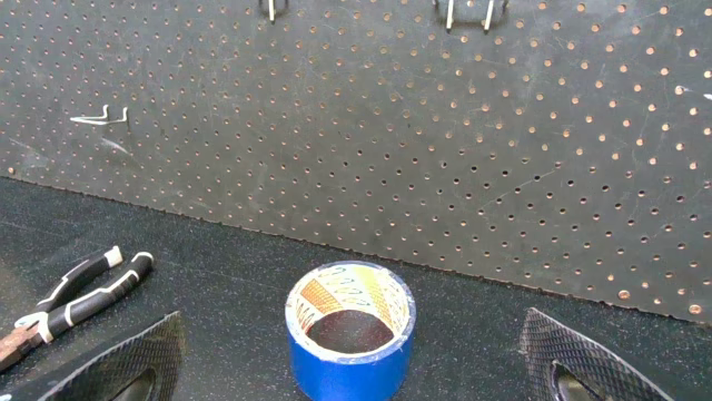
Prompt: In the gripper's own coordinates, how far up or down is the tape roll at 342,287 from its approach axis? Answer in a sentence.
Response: You'd move 11.2 centimeters down.

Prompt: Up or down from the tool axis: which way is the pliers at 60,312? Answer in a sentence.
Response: You'd move down.

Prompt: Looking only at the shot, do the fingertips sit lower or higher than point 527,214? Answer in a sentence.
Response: In the shot, the fingertips appear lower than point 527,214.

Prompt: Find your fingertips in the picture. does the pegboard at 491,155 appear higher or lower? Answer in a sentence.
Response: The pegboard at 491,155 is higher in the picture.

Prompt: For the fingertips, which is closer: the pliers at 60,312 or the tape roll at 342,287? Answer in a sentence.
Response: Closest is the tape roll.

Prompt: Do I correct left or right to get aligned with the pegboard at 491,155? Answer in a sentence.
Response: For the pegboard at 491,155, it's right.

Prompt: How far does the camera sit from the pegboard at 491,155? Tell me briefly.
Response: About 31.2 centimeters.

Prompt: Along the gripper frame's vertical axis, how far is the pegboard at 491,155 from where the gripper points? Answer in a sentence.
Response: Go 3.8 centimeters down.

